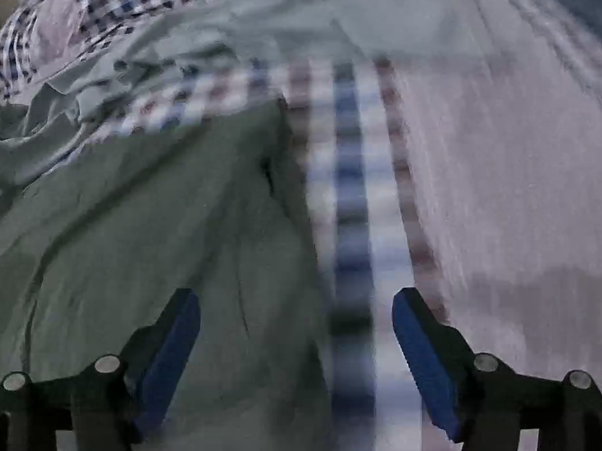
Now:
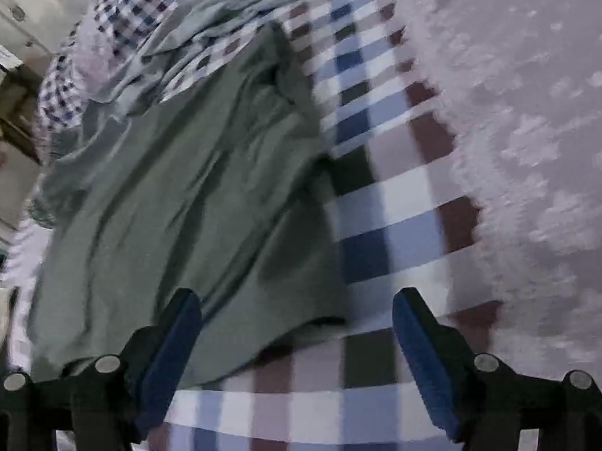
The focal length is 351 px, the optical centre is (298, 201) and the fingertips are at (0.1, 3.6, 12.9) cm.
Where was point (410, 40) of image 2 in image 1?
[417, 178]
